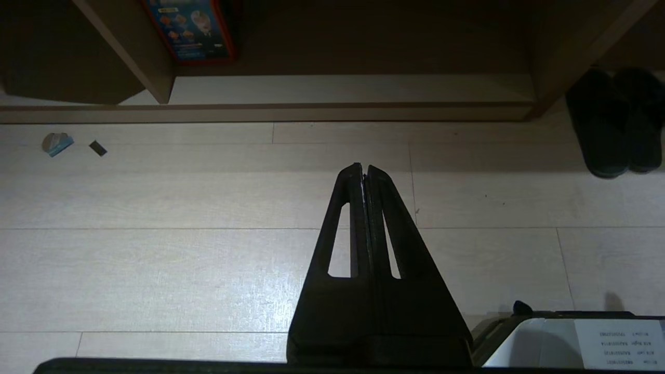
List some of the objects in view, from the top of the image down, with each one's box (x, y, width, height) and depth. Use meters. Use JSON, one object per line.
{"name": "wooden shelf", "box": [176, 0, 353, 76], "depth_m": 0.760}
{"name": "red blue box", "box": [140, 0, 100, 65], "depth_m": 0.662}
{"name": "black slipper", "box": [614, 68, 51, 105], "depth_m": 0.740}
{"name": "black slipper", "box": [566, 69, 64, 110], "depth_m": 0.739}

